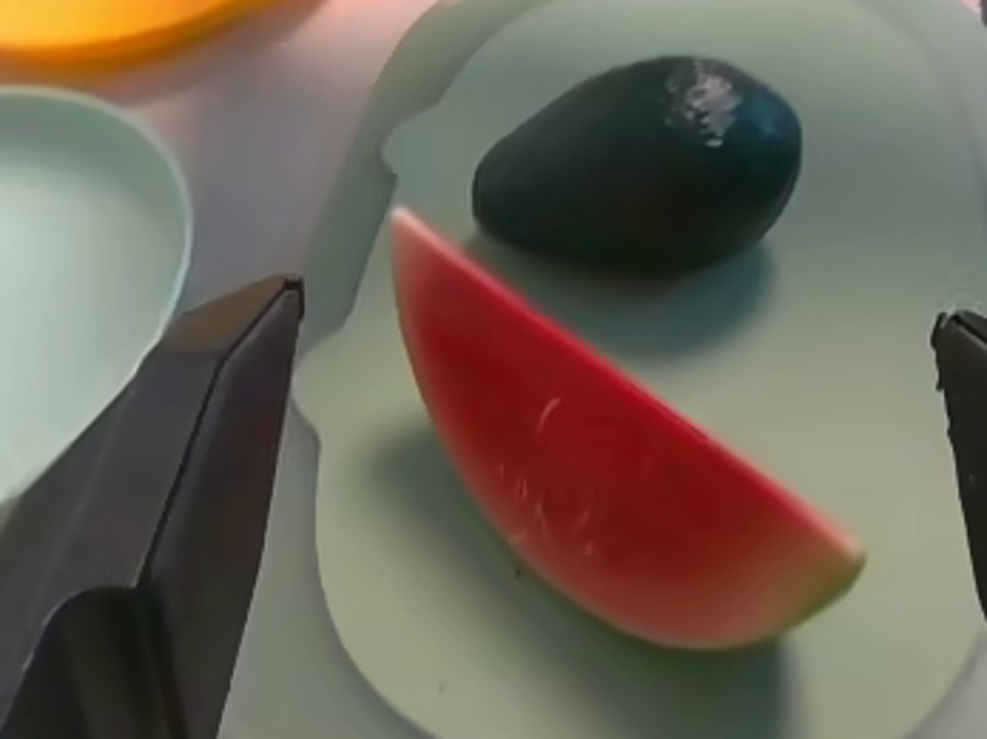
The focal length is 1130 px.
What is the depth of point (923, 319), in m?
0.303
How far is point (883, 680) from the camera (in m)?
0.237
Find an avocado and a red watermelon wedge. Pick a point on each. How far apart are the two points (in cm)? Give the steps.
Avocado: at (655, 169), depth: about 29.9 cm
Red watermelon wedge: at (661, 532), depth: about 21.7 cm
Difference across the image: about 7.9 cm
Depth difference = 29.9 - 21.7 = 8.2 cm
Straight-line distance = sqrt(difference across the image^2 + depth difference^2) = sqrt(7.9^2 + 8.2^2) = 11.4 cm
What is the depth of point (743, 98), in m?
0.297
